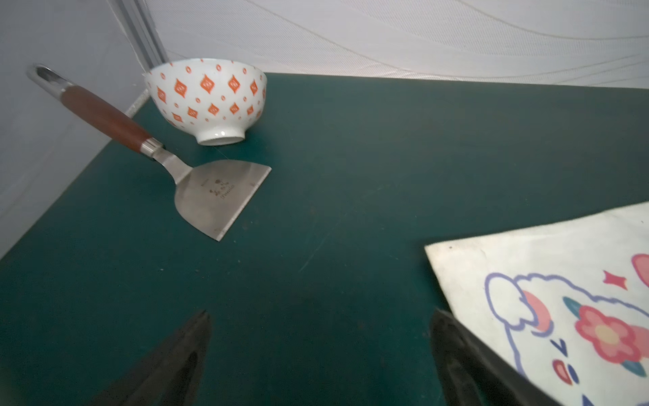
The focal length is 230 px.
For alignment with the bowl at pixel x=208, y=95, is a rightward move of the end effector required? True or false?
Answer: False
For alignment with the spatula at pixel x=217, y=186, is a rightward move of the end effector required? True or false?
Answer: False
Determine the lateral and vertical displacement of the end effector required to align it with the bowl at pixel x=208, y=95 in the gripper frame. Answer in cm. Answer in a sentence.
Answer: It's 10.0 cm to the left and 7.2 cm up in the gripper's frame.
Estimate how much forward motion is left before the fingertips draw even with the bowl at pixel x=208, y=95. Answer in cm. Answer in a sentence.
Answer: The approach-axis offset between the TCP and the bowl at pixel x=208, y=95 is 15.5 cm.
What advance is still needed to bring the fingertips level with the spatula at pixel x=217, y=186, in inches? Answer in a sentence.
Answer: In the pointing direction, the distance still to close between the jaws and the spatula at pixel x=217, y=186 is 5.7 in.
